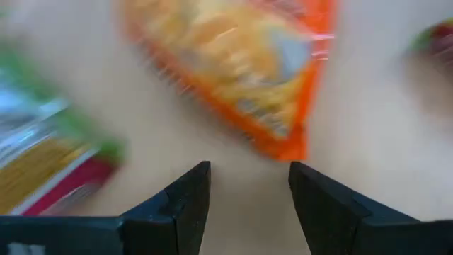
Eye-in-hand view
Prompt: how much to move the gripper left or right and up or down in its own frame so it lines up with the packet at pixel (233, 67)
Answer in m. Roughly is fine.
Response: Shift 0.01 m to the left and 0.05 m up.

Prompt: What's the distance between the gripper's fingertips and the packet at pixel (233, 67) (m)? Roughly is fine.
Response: I estimate 0.05 m.

